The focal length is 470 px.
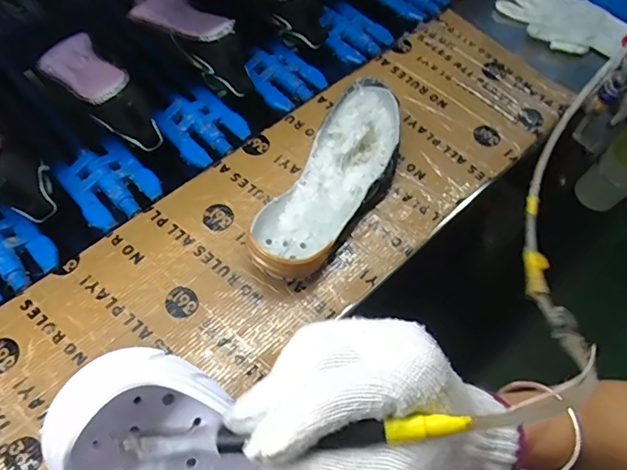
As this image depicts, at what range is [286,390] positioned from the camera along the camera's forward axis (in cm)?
22.7

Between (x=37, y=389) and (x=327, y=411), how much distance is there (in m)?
0.353

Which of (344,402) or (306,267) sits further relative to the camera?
(306,267)

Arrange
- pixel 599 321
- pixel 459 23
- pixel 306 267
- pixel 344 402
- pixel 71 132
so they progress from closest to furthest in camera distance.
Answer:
pixel 344 402, pixel 306 267, pixel 71 132, pixel 459 23, pixel 599 321

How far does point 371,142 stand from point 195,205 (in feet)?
0.699

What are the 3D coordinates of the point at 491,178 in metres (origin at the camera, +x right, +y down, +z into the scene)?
(0.216, -0.069, 0.572)

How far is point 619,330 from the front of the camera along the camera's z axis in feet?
3.500

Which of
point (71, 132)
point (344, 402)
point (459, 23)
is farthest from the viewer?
point (459, 23)

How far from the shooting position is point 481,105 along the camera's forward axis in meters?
0.629

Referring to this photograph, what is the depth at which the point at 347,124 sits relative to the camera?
547 millimetres

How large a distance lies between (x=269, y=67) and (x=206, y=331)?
40.0cm

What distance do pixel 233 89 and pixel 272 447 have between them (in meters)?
0.517

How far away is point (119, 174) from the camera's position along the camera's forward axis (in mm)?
591

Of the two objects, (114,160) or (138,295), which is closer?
(138,295)

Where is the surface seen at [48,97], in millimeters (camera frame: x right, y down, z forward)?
(-367, -191, 655)

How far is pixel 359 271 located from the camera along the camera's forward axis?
506mm

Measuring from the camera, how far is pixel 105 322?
465 millimetres

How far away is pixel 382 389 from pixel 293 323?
271 mm

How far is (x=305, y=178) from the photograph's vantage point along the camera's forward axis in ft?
1.702

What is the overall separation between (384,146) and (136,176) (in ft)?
1.017

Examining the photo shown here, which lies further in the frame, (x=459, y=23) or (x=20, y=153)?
(x=459, y=23)

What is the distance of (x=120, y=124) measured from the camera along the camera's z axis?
0.550 m

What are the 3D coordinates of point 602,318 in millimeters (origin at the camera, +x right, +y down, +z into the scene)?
(651, 187, 1063)
